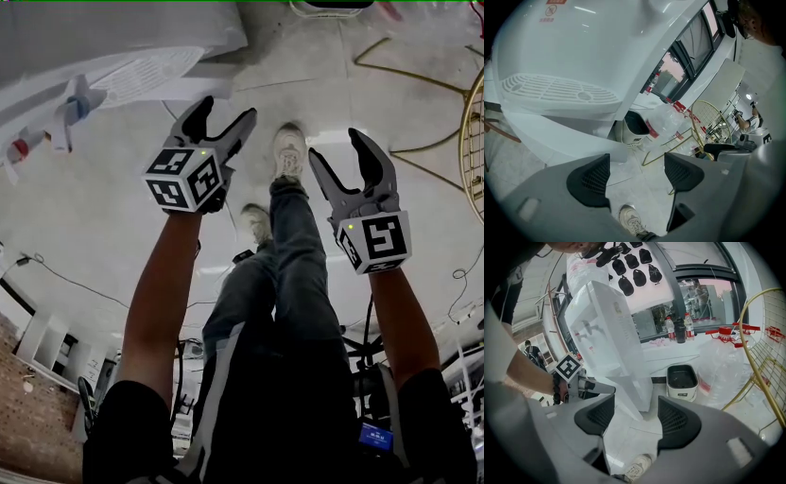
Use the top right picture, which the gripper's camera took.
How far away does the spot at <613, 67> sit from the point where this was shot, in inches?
Looks like 4.0 inches.

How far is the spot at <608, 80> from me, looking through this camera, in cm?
11.4 centimetres from the camera.

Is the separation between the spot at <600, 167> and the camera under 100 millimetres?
yes

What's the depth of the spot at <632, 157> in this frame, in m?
Around 0.551 metres.

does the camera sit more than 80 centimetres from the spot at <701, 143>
no

